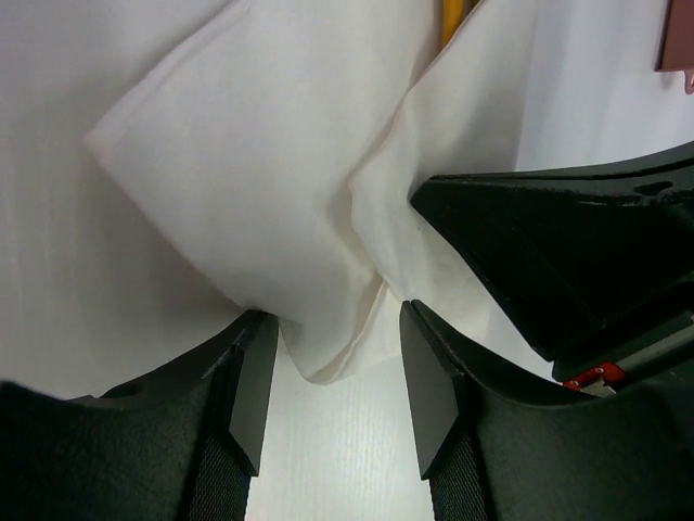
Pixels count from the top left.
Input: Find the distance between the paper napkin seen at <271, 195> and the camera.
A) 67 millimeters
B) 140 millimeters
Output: B
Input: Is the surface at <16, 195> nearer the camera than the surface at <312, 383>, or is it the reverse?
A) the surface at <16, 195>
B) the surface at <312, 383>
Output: A
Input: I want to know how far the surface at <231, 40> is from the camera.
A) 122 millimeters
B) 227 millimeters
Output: A
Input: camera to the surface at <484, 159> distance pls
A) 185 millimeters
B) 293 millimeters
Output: A
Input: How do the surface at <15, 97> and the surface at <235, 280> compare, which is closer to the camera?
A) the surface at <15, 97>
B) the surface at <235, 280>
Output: A
